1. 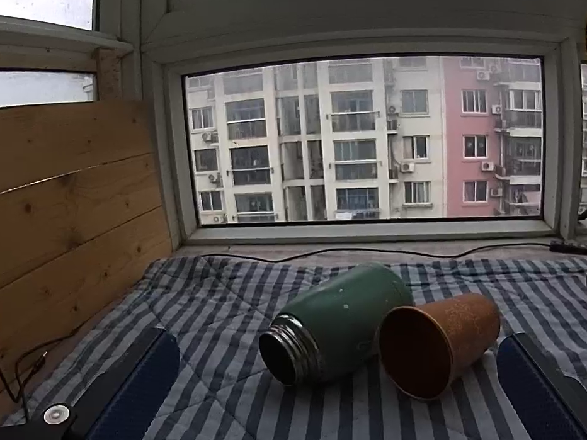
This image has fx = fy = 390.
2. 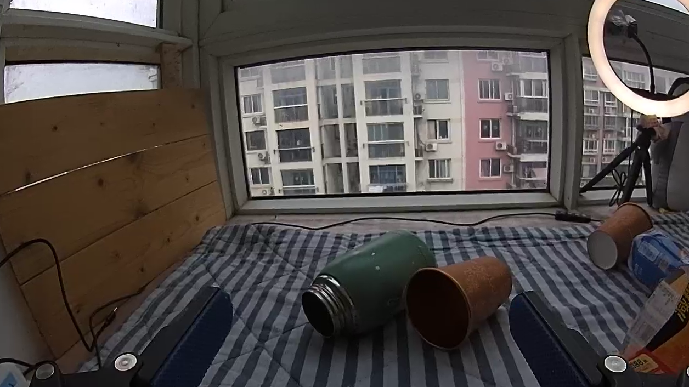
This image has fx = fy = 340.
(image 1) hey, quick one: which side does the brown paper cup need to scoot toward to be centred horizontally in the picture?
left
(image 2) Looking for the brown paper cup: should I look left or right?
right
